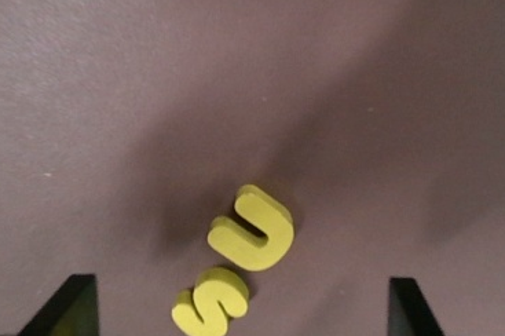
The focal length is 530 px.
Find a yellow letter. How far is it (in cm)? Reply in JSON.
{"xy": [249, 251], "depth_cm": 17.4}
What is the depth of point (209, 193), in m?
0.18
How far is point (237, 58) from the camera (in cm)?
16.5
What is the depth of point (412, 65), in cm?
16.8
